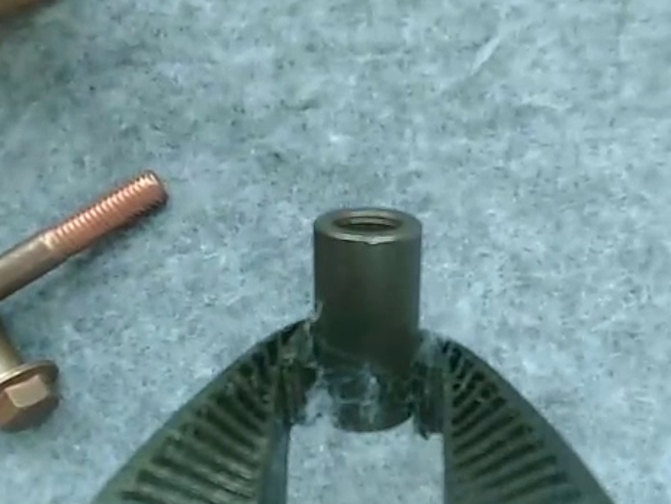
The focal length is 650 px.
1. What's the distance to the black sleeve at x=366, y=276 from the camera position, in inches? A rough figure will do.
It's 4 inches away.
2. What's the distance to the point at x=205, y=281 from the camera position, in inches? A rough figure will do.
It's 7 inches away.
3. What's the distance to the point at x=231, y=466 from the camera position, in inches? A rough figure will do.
It's 4 inches away.
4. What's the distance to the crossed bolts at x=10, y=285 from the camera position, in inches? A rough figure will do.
It's 7 inches away.
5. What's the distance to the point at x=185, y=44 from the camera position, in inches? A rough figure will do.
It's 7 inches away.
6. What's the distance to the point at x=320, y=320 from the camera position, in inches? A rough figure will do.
It's 5 inches away.
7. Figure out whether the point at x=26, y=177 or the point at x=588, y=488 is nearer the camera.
The point at x=588, y=488 is closest.
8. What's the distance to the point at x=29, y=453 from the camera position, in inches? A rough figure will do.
The point at x=29, y=453 sits about 7 inches away.
